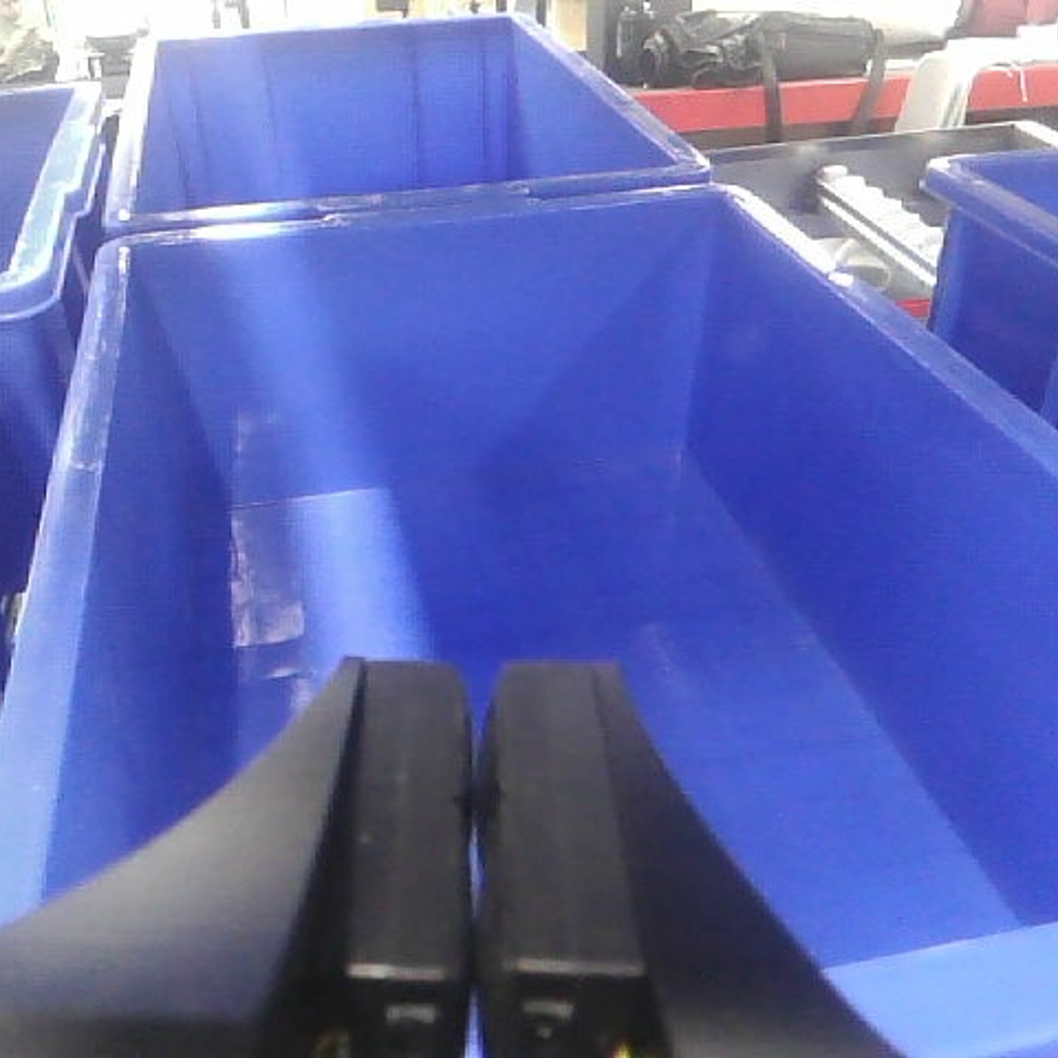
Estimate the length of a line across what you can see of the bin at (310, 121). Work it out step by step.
Physical size ≈ 35.0 cm
Opposite edges: (120, 139), (623, 94)
Size in the image = √((623 − 120)² + (139 − 94)²) = 505 px
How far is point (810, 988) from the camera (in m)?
0.069
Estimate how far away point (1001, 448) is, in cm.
39.1
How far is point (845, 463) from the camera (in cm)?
49.6
